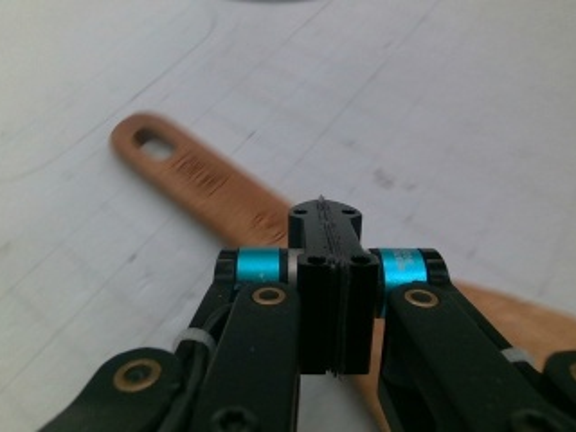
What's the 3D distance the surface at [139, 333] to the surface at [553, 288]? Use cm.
13.4cm.
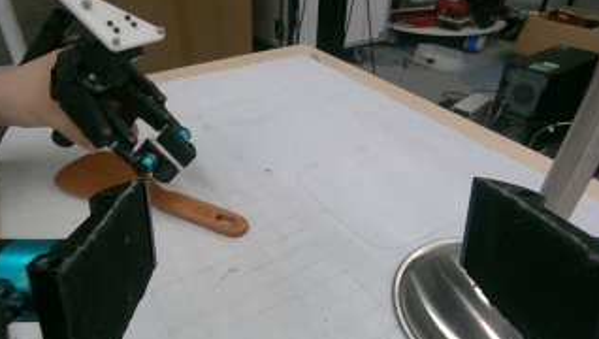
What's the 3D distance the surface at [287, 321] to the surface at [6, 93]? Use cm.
29.7cm.
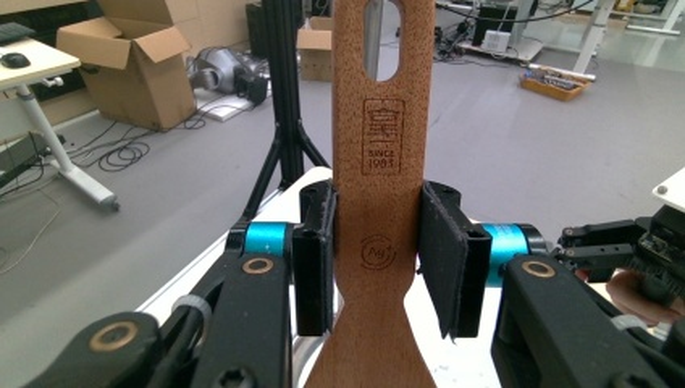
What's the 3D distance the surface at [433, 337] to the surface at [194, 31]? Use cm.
289.3cm.
